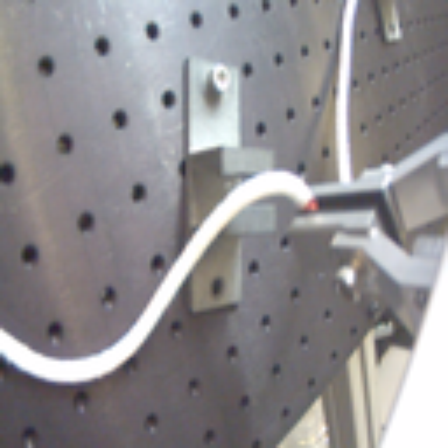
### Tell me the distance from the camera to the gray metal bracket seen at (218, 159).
144 millimetres

